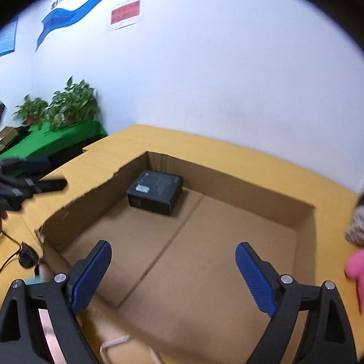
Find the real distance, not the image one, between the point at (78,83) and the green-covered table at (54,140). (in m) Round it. 0.54 m
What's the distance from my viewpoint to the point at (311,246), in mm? 236 mm
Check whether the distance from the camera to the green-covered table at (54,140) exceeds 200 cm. no
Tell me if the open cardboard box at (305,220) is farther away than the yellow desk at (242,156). no
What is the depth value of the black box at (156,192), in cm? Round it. 36 cm
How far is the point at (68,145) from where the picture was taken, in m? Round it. 0.93 m
